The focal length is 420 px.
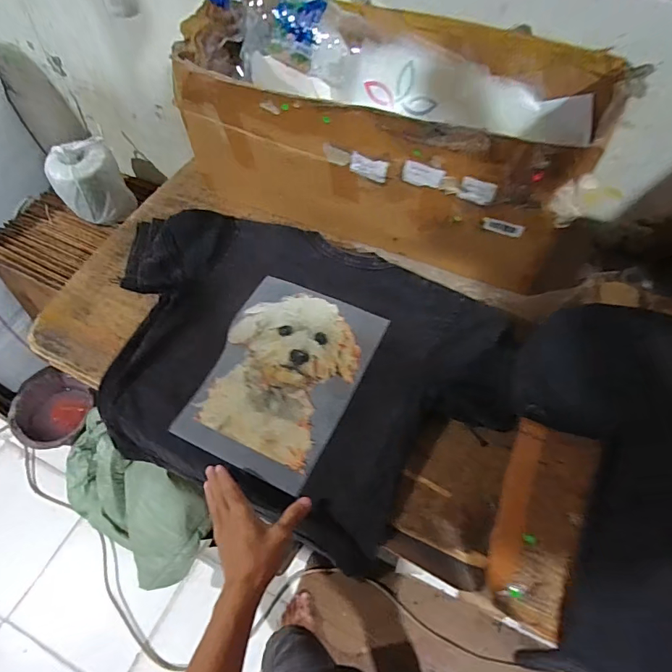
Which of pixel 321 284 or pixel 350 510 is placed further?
pixel 321 284

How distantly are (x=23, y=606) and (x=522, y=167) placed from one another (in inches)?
67.47

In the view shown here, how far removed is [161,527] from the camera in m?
1.032

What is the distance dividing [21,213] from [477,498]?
4.657ft

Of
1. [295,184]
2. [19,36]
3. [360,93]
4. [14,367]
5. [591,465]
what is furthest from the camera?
[14,367]

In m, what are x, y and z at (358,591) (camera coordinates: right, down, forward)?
(0.069, 0.766, 1.215)

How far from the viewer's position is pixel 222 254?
28.85 inches

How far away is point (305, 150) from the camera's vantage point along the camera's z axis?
62.7 centimetres

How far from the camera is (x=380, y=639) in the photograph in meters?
1.169

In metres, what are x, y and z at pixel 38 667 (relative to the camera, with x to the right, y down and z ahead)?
(-0.846, 0.941, 1.139)

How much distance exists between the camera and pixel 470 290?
2.322 ft

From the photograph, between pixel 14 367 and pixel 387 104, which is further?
pixel 14 367

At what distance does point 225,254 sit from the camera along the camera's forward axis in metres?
0.733

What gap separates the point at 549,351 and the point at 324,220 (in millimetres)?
433

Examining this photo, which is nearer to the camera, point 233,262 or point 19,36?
point 233,262

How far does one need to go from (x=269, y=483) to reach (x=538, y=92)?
67.0cm

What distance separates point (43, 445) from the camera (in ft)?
4.323

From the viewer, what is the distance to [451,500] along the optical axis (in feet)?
1.715

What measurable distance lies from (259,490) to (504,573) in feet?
1.020

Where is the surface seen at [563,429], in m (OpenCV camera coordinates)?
(0.248, 0.103, 0.453)

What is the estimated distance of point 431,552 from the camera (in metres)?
0.517

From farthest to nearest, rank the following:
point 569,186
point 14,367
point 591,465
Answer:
1. point 14,367
2. point 569,186
3. point 591,465

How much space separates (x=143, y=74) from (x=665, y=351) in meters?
1.113
